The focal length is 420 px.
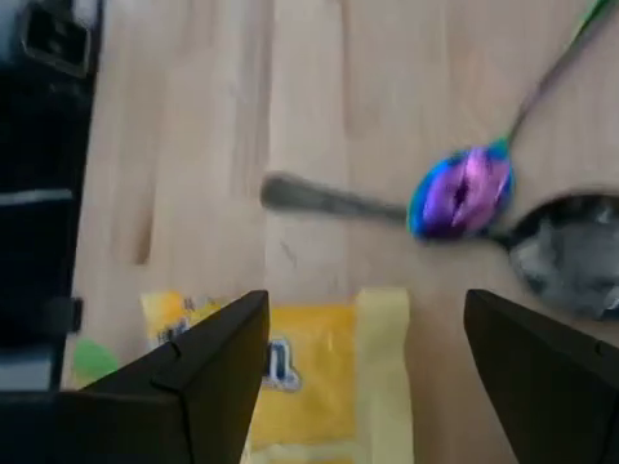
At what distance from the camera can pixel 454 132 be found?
0.525 ft

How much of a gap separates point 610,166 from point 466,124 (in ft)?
0.168

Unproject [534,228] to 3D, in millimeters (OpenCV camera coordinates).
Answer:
(73, -1, 131)

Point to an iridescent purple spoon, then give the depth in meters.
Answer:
(466,193), 0.134 meters

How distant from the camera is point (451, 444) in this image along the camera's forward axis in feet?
0.460

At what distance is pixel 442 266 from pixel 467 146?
4.7 cm

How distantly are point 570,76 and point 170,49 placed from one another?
0.816 feet

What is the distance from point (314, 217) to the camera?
19.2cm

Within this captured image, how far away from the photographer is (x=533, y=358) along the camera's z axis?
75 millimetres

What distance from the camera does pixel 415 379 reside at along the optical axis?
0.498ft

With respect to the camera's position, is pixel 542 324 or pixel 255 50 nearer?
pixel 542 324

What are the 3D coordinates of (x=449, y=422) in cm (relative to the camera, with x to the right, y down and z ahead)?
(4.9, 6.6, 14.2)

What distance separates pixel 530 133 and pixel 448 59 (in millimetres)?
48

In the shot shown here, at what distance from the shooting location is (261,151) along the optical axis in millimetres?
221

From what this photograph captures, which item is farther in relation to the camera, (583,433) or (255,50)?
(255,50)

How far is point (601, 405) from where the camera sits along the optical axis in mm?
58

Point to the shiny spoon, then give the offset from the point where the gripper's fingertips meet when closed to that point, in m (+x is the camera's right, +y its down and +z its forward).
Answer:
(608, 263), offset (0.069, -0.010, 0.004)

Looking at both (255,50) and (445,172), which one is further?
(255,50)

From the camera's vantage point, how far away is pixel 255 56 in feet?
0.774
